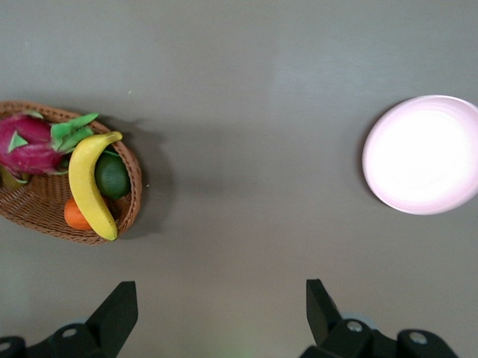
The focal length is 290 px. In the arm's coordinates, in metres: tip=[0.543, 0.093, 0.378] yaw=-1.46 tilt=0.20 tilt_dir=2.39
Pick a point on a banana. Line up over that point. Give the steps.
Banana: at (85, 192)
Going straight down, the gripper lands at: (264, 161)
Gap right in the image ≈ -0.287 m
Gap up in the image ≈ -0.033 m
Image right, in the arm's axes = (cos(yaw), sin(yaw)) = (cos(-1.46), sin(-1.46)) = (0.111, -0.994)
Image up, in the arm's axes = (-sin(yaw), cos(yaw)) = (0.994, 0.111)
Move = gap right × image right + gap up × image up = -0.287 × (0.111, -0.994) + (-0.033) × (0.994, 0.111) = (-0.065, 0.282) m
Goal = tip + move = (0.543, 0.093) + (-0.065, 0.282) = (0.478, 0.375) m
Distance to move = √((-0.065)² + 0.282²) = 0.289 m
Lined up before the move (within 0.02 m)? 0.289 ≥ 0.02, so no
